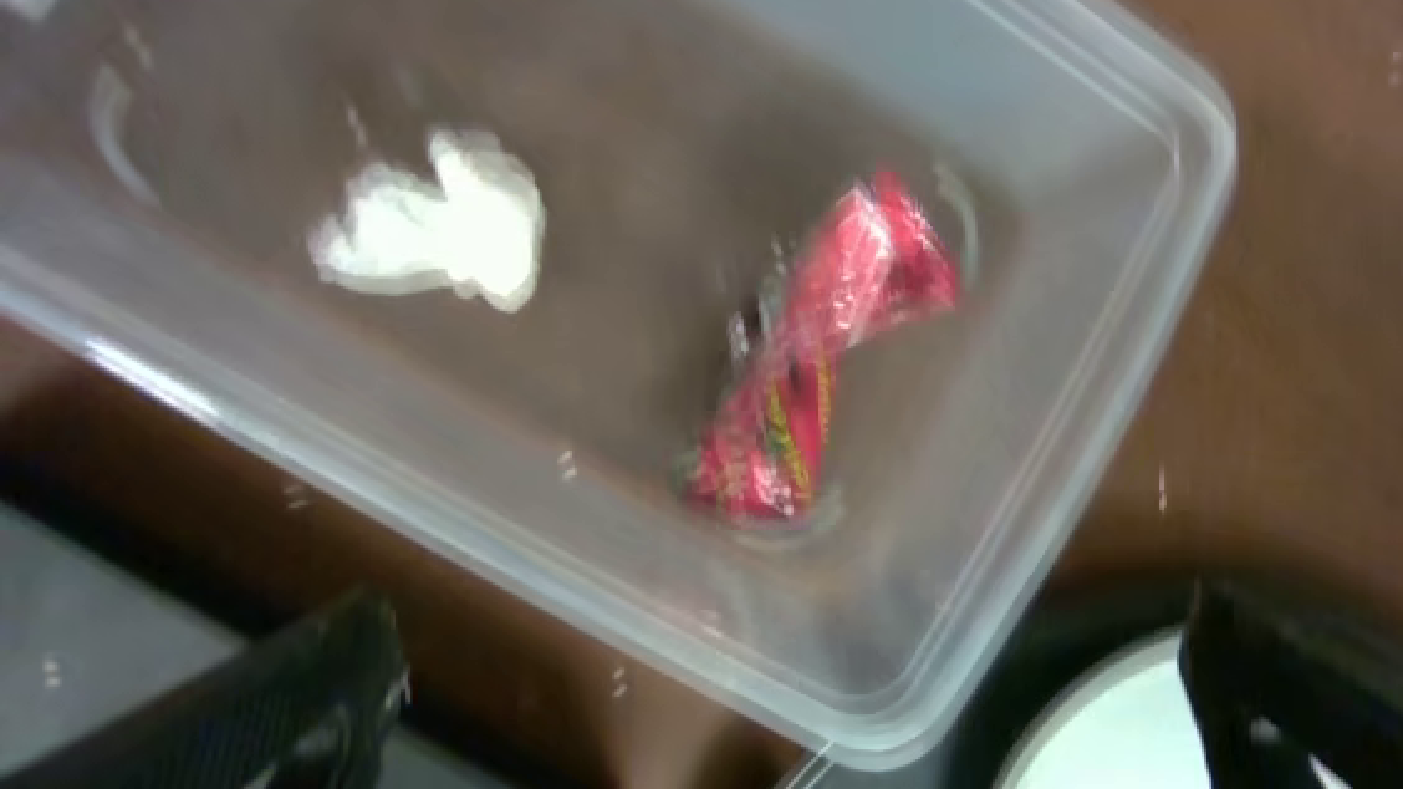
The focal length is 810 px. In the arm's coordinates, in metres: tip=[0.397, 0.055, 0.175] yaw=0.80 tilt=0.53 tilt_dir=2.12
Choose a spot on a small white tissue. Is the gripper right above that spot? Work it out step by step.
Small white tissue: pixel (444, 232)
Going straight down, the gripper lands at: (719, 471)
Gap right in the image ≈ -0.082 m
Gap up in the image ≈ 0.071 m
Image right, in the arm's axes = (cos(yaw), sin(yaw)) = (cos(0.80), sin(0.80)) = (0.697, 0.717)
Image up, in the arm's axes = (-sin(yaw), cos(yaw)) = (-0.717, 0.697)
Move = gap right × image right + gap up × image up = -0.082 × (0.697, 0.717) + 0.071 × (-0.717, 0.697) = (-0.108, -0.009) m
Goal = tip + move = (0.397, 0.055) + (-0.108, -0.009) = (0.289, 0.046) m
Length of the move = √((-0.108)² + (-0.009)²) = 0.108 m
Lined up (within 0.02 m)? 0.108 ≥ 0.02, so no
